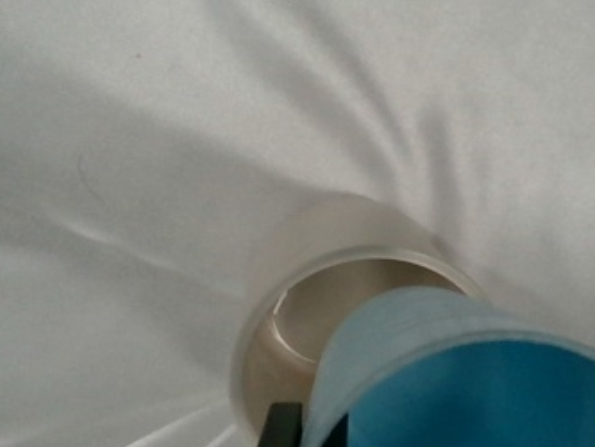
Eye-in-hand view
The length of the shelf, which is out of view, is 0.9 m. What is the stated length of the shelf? The stated length of the shelf is 0.9 m.
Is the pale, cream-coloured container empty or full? It appears empty
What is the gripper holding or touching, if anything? A blue cup
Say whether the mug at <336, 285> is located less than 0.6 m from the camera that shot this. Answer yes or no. yes
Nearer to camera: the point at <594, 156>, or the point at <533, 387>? point at <533, 387>
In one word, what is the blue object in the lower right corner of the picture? Cup
